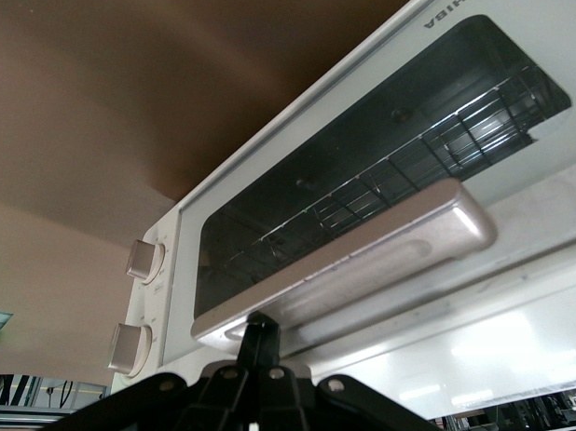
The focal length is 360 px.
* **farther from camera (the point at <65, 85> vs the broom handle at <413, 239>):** Not in frame.
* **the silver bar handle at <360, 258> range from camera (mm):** 121
